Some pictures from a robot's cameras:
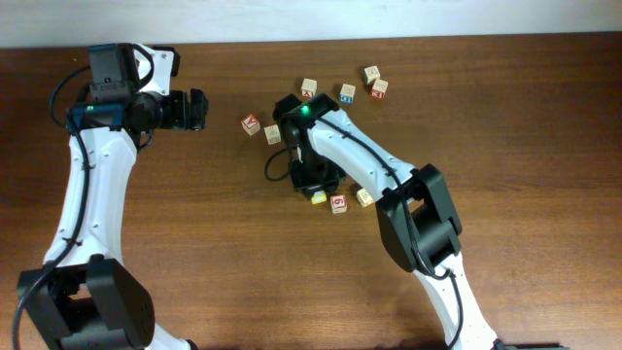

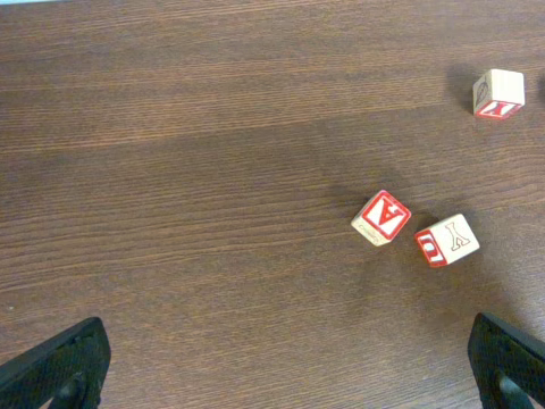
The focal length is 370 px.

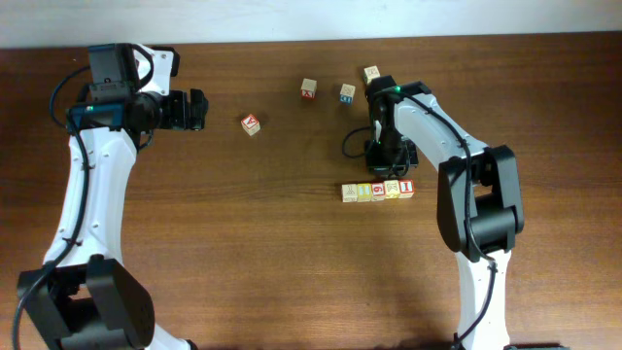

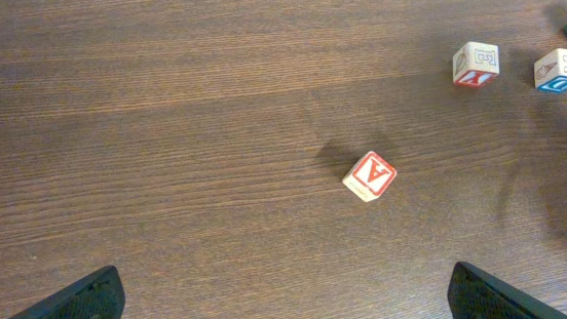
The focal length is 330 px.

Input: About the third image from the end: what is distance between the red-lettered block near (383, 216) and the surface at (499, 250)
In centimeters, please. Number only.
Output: 11.9
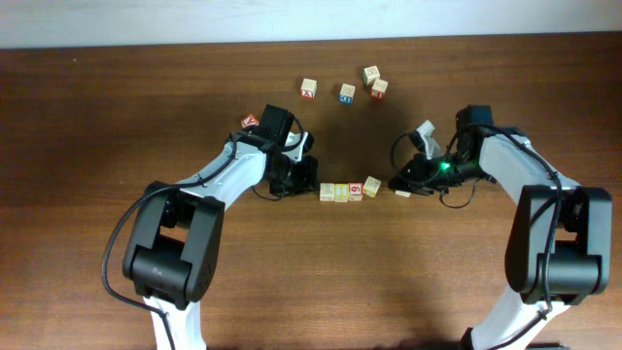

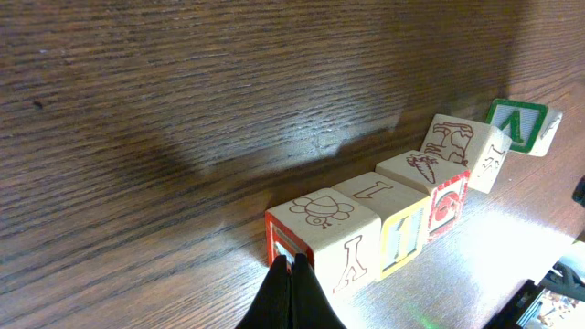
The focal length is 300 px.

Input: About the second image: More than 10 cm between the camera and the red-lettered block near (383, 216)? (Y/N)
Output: Y
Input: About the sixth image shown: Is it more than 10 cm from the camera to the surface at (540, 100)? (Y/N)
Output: Y
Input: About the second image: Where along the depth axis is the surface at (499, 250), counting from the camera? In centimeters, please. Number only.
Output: 30.6
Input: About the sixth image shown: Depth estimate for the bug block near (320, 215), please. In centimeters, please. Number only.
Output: 10.5
